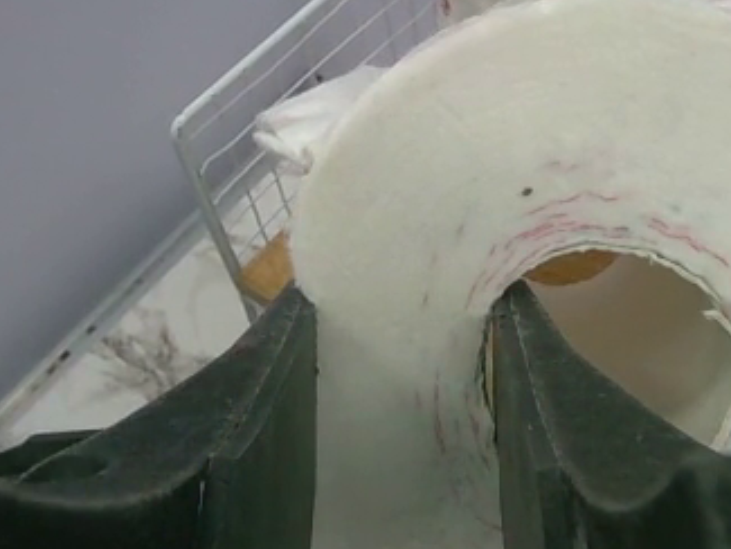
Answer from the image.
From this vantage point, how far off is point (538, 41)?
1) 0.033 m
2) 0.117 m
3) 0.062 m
2) 0.117 m
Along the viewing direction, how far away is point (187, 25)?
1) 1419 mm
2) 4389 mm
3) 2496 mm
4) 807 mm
4) 807 mm
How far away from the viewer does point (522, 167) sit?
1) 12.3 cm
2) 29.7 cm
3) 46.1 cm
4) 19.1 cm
1) 12.3 cm
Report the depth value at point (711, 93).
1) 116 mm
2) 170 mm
1) 116 mm
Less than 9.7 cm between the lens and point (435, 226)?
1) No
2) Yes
1) No
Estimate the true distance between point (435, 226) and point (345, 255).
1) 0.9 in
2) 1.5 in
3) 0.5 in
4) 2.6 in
3) 0.5 in
